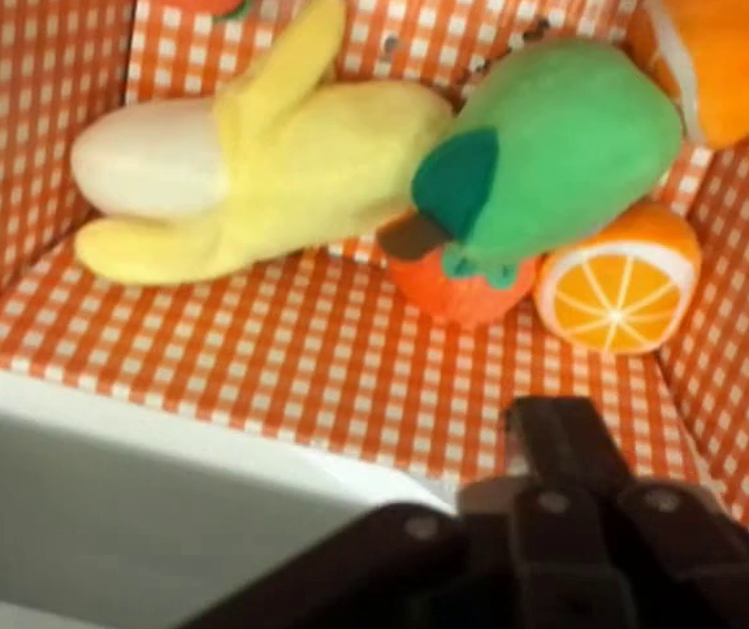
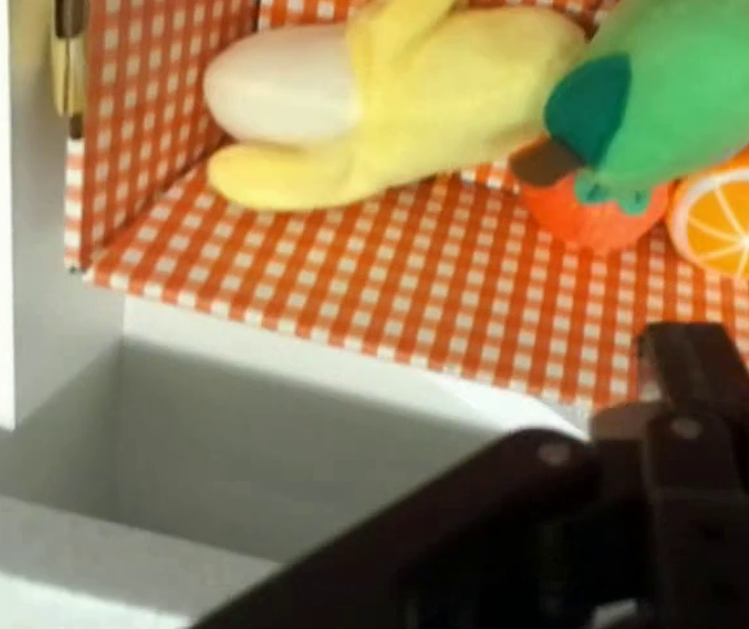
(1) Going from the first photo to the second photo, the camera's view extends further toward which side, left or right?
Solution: Left
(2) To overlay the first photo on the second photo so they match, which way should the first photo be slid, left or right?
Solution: Right
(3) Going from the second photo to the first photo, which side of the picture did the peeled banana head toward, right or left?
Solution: Left
